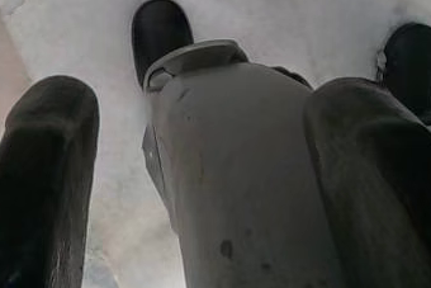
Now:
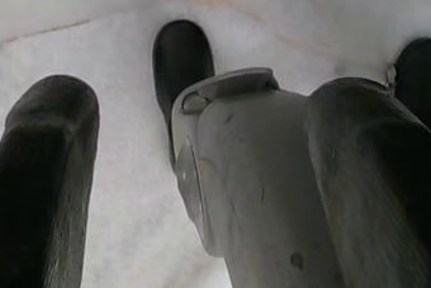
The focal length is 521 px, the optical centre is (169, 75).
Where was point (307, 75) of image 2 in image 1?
[365, 11]
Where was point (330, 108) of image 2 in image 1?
on the gripper
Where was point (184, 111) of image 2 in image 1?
moved
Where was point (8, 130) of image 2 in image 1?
on the gripper
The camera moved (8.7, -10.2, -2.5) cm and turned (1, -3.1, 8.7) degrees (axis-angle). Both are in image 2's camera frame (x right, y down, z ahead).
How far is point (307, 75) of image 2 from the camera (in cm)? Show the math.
Match in image 1: (365, 11)
Lens distortion: small
Corrected for the turn = (365, 11) rotated by (-1, 3.1, -8.7) degrees = (386, -13)
Parallax in y = -13 - 75 = -88 px
Pixels from centre = -13 - 75 = -88 px
Depth = (focal length · move down - pixels from centre · move ahead) / parallax = (521 · (-10.2) - (-88) · (-2.5)) / (-88) = (-5314.2 - 220) / (-88) = -5534.2 / (-88) = 62.9 cm
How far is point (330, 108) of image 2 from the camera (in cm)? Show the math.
Match in image 1: it moves with the camera, so can't triangulate
Depth ≈ 9.5 cm
